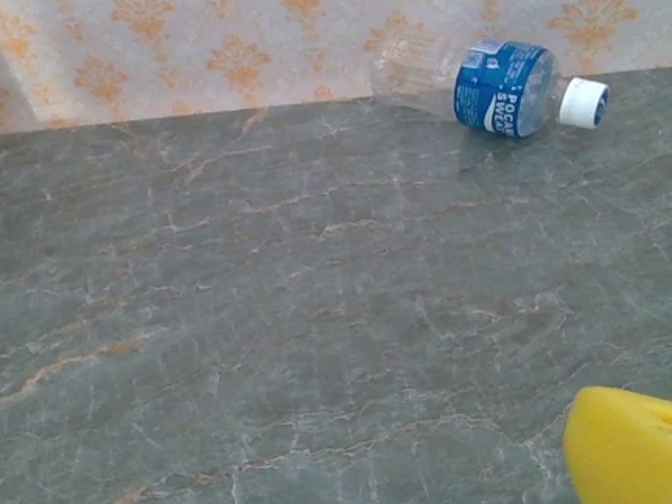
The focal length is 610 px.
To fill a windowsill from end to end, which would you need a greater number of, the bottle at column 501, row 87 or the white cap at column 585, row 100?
the white cap

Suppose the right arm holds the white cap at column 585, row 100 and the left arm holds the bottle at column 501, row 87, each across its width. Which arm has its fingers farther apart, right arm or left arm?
left arm

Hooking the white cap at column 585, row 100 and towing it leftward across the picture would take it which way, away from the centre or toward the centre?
toward the centre

